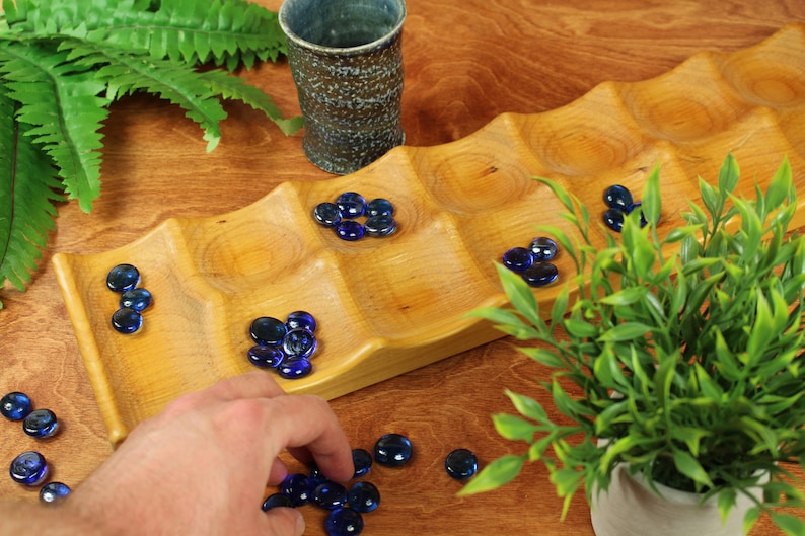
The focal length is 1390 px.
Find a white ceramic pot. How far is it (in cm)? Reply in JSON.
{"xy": [660, 510], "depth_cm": 61.4}
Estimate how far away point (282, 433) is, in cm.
63.8
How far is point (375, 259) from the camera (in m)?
0.78
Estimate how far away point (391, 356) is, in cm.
73.7
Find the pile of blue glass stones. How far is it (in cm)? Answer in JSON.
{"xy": [355, 211], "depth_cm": 80.7}
